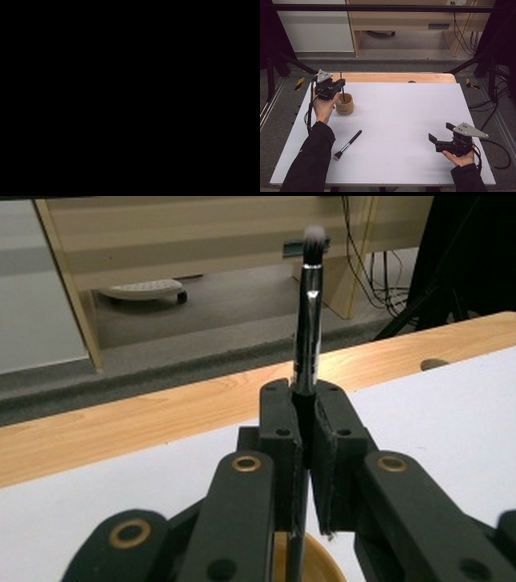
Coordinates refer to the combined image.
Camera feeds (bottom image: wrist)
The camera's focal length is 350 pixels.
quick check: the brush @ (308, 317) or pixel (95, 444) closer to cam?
Pretty sure it's the brush @ (308, 317).
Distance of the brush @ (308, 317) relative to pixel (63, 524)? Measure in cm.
Best guess: 25.6cm.
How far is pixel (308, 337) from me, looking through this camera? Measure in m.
Looks like 0.088m.
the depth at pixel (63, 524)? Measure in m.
Close to 0.254m.
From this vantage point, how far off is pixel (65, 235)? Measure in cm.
109.0cm from the camera.
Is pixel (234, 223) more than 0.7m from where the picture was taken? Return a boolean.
True
